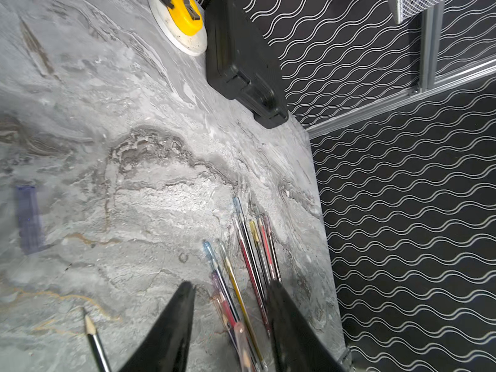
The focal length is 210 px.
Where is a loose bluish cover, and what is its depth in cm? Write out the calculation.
Pixel: (29, 222)
Endpoints: (22, 185), (34, 252)
Span in the image = √((34 - 22)² + (252 - 185)²) = 68 px
Actual span ≈ 4.9 cm
Distance = focal length · actual span / span in the image = 210 · 4.9 / 68 = 15.1 cm
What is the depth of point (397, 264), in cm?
62.9
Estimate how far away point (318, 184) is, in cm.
86.3
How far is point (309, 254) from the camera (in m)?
0.570
